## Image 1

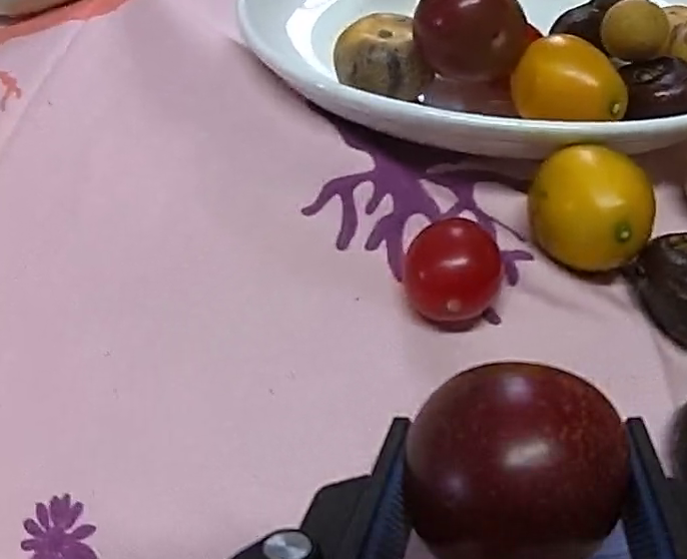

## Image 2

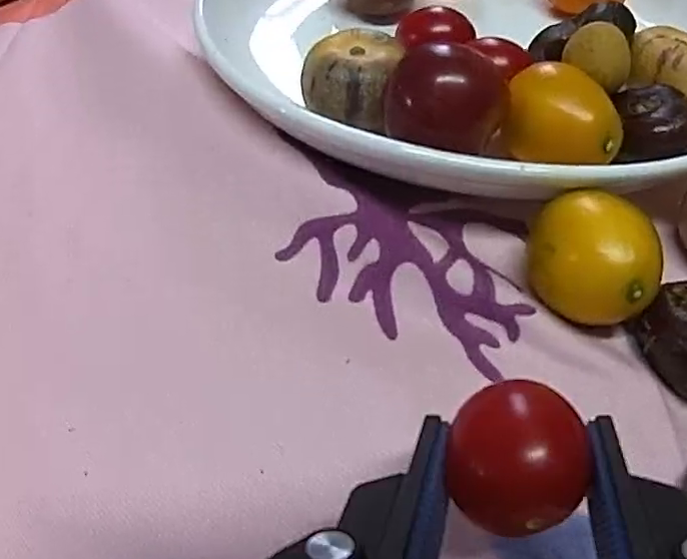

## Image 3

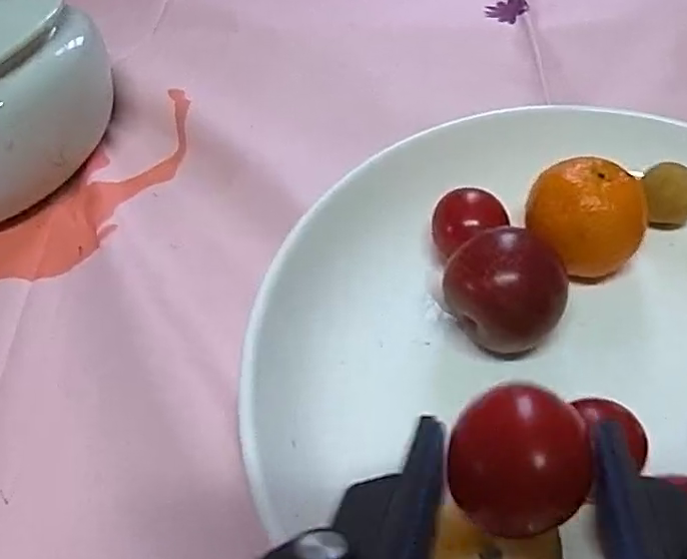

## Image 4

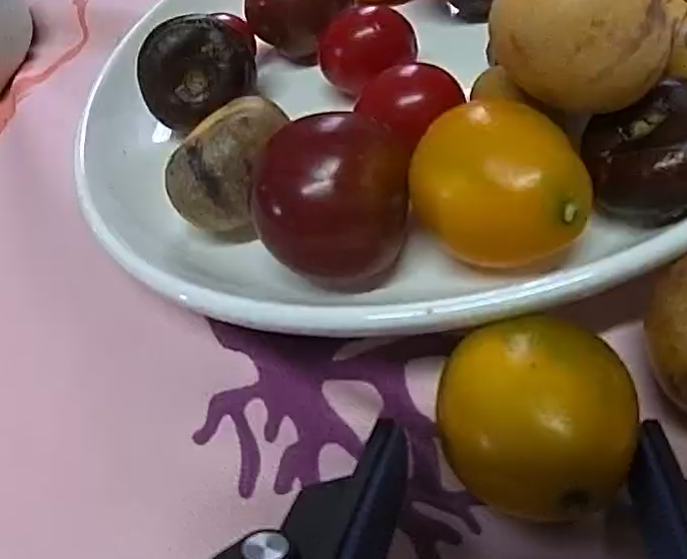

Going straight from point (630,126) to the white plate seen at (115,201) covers 14.3 centimetres.
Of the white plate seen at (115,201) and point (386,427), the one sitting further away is the white plate seen at (115,201).
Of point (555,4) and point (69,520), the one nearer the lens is point (555,4).
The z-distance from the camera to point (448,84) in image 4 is 15.5 centimetres.
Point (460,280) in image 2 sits 17.5 centimetres from the camera.
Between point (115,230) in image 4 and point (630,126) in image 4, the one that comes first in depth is point (630,126) in image 4.
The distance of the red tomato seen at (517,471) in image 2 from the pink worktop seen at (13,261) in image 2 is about 17.2 centimetres.
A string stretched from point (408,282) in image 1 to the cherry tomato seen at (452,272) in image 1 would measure 1.3 centimetres.
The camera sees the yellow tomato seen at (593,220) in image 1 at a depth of 15.9 centimetres.
